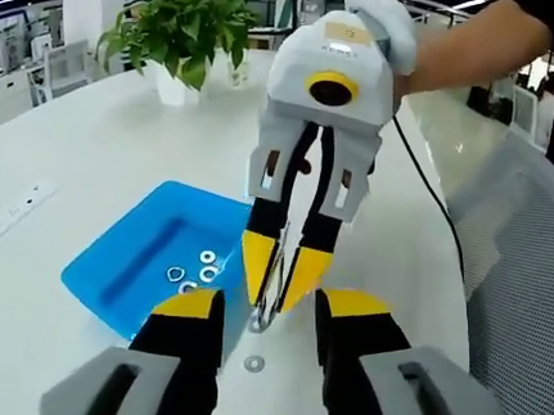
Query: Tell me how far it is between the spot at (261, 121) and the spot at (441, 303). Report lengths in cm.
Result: 26
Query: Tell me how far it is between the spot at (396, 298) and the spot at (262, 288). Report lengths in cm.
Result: 16
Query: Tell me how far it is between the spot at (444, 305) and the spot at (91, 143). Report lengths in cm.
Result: 64
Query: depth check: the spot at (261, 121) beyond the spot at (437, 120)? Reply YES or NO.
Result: NO
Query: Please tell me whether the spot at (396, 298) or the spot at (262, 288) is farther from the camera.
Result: spot at (396, 298)
